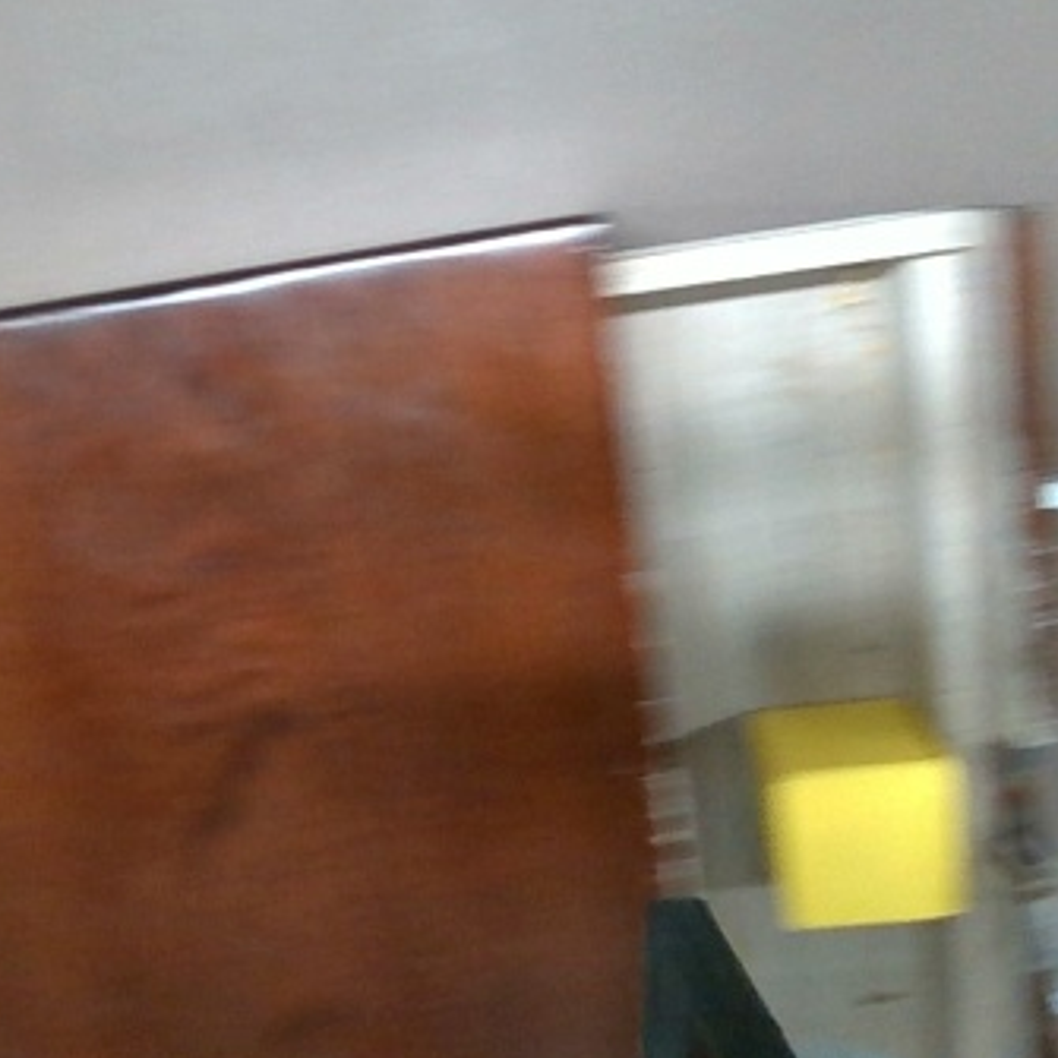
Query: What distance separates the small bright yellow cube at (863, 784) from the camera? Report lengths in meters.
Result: Approximately 0.344 meters.
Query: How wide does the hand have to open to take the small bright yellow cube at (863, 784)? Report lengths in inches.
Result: That'd be about 2.2 inches.
